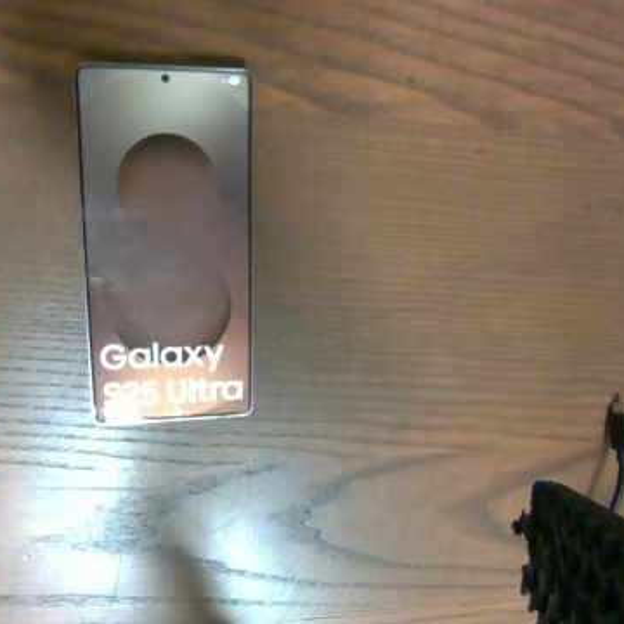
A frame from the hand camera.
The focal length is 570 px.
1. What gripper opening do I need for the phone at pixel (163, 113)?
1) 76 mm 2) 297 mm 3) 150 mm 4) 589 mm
1
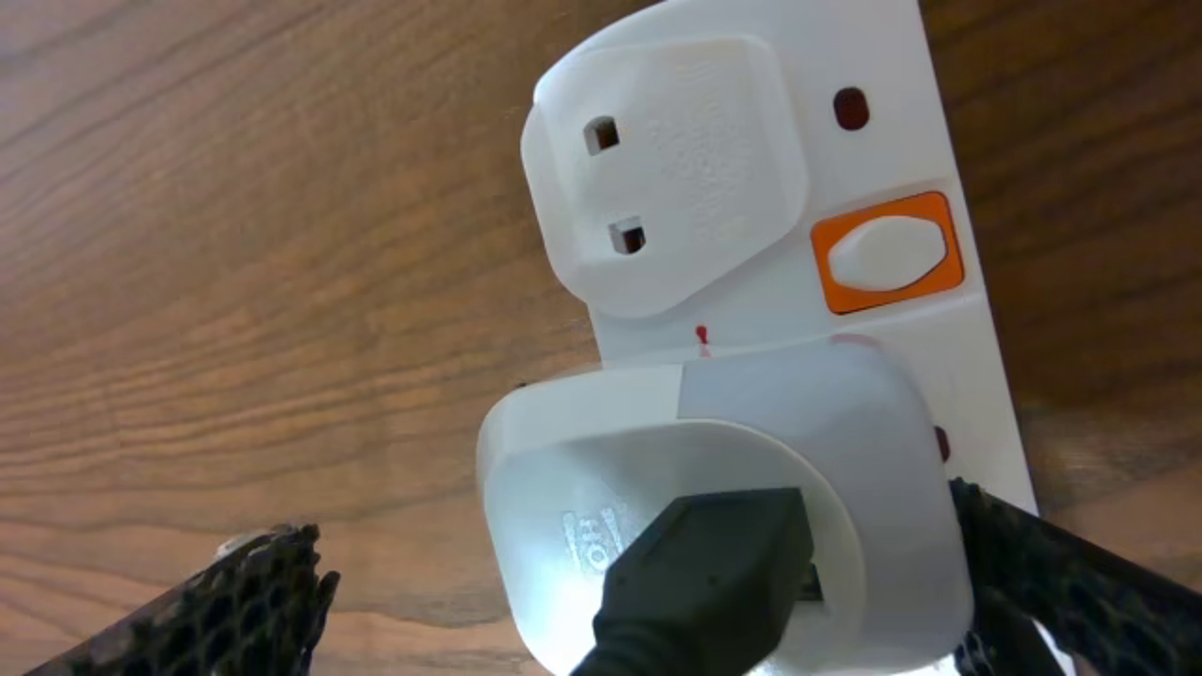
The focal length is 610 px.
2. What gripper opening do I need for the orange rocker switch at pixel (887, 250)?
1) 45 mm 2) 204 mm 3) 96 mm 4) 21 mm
4
